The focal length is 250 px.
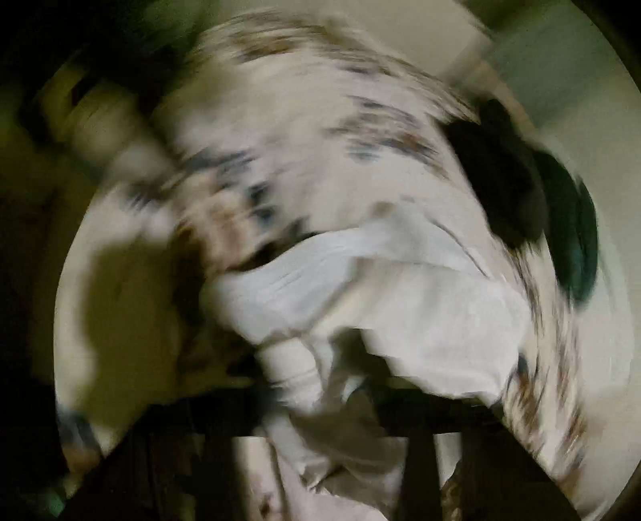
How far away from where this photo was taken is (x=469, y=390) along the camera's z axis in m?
0.086

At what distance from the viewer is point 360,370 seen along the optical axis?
0.276 feet

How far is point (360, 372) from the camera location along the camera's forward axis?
0.276ft
